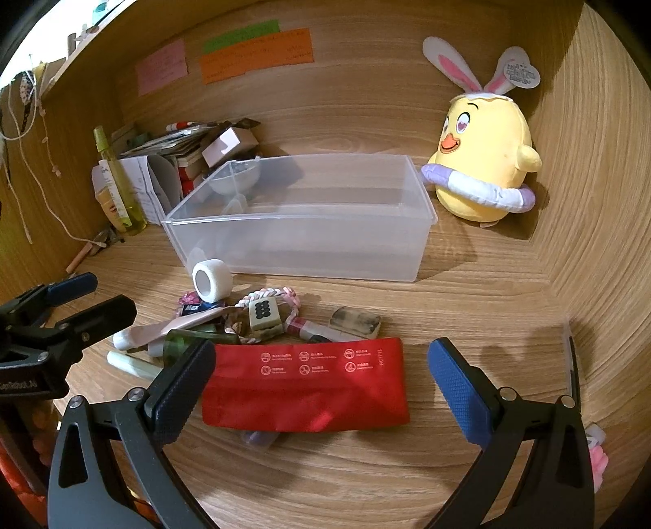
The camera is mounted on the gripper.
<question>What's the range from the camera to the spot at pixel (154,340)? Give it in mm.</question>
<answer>About 185 mm.</answer>
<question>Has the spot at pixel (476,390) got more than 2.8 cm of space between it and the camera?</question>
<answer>Yes.</answer>
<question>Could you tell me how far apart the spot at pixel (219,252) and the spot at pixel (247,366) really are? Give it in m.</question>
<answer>About 0.141 m.</answer>
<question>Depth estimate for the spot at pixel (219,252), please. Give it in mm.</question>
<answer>About 243 mm.</answer>
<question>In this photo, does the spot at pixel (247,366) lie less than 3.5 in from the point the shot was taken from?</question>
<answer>No.</answer>
